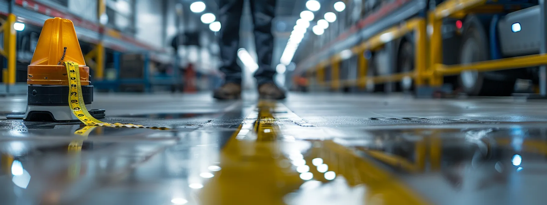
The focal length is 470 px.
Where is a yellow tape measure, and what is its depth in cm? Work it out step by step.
Location: (80, 104)
Opposite edges: (64, 62), (168, 128)
Apparent span = sqrt((168 - 64)^2 + (128 - 62)^2) = 123 px
True span: about 21.9 cm
Depth = focal length * true span / apparent span = 470 * 21.9 / 123 = 83.7 cm
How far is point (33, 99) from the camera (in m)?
0.84
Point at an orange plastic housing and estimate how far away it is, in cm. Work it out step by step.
Location: (56, 54)
Opposite edges: (49, 84), (64, 19)
Apparent span = sqrt((64 - 49)^2 + (84 - 19)^2) = 67 px
True span: about 11.7 cm
Depth = focal length * true span / apparent span = 470 * 11.7 / 67 = 82.1 cm
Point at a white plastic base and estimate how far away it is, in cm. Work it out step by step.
Location: (55, 111)
Opposite edges: (26, 110), (90, 109)
Apparent span = sqrt((90 - 26)^2 + (110 - 109)^2) = 64 px
True span: about 11.3 cm
Depth = focal length * true span / apparent span = 470 * 11.3 / 64 = 83.0 cm
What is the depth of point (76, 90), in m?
0.84
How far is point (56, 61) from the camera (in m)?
0.82
